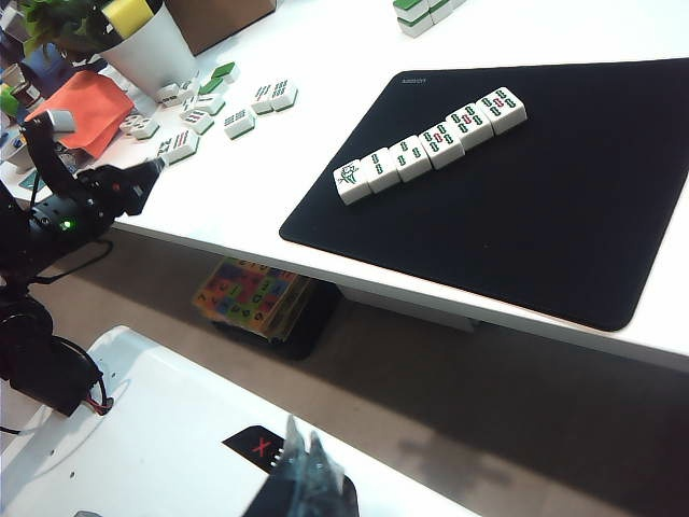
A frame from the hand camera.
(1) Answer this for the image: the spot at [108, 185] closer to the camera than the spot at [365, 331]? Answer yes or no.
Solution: Yes.
